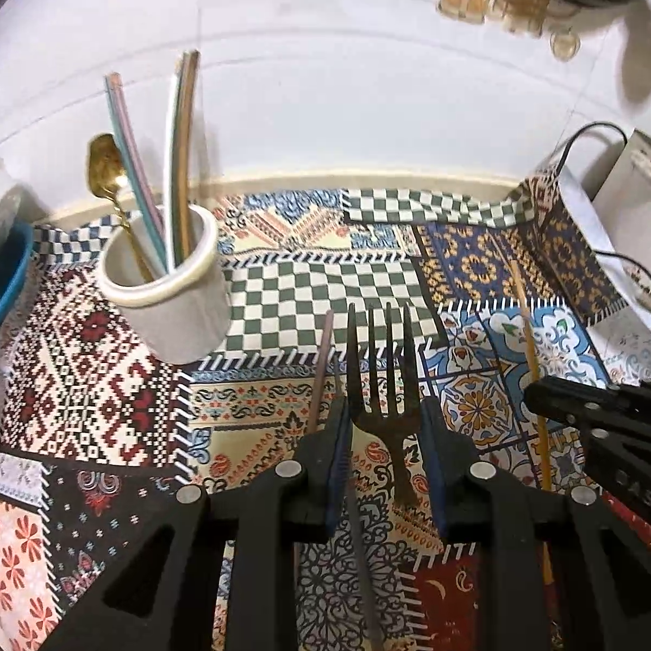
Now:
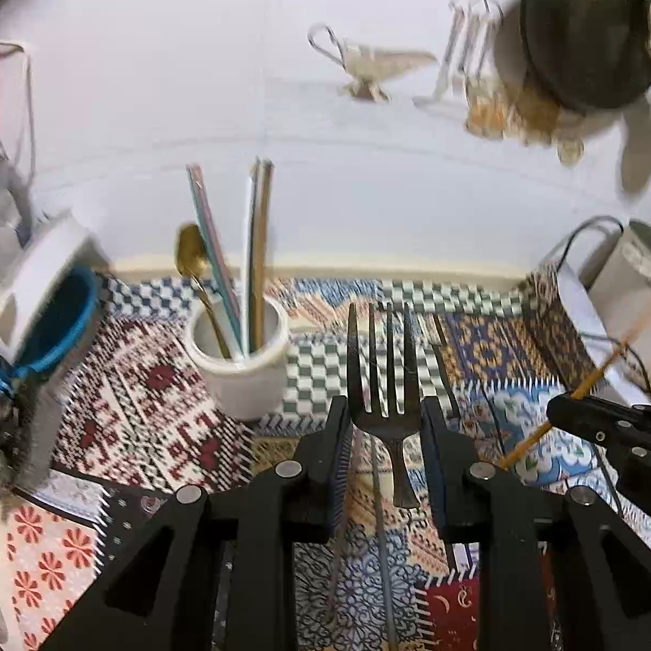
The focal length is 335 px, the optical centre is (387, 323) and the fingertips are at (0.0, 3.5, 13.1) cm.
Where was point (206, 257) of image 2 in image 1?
[123, 170]
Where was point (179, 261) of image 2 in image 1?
[90, 178]
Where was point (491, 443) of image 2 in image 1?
[489, 377]
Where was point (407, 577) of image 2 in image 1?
[390, 559]
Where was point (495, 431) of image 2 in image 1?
[493, 361]
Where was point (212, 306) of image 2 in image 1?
[131, 226]
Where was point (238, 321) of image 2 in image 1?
[161, 235]
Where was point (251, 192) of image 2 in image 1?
[175, 89]
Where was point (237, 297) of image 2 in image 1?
[160, 210]
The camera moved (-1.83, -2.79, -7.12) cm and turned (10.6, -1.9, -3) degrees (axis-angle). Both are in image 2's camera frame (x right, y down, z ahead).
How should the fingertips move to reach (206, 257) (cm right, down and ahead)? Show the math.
Match in image 1: (123, 170)
Lens distortion: too large to triangulate
Estimated depth ≈ 25.6 cm
Right of the camera ≈ -15.7 cm
Down from the camera ≈ -5.7 cm
From the fingertips = (right, down, depth) - fingertips = (-15.7, -5.7, 25.6) - (0.0, 3.5, 13.1) = (-15.7, -9.2, 12.5) cm
If I closed now, would that point be between the fingertips? no
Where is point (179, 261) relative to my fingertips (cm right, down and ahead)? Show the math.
Match in image 1: (90, 178)
Lens distortion: too large to triangulate
Estimated depth ≈ 23.9 cm
Right of the camera ≈ -17.5 cm
Down from the camera ≈ -5.2 cm
From the fingertips = (right, down, depth) - fingertips = (-17.5, -5.2, 23.9) - (0.0, 3.5, 13.1) = (-17.5, -8.7, 10.8) cm
If I closed now, would that point be between the fingertips? no
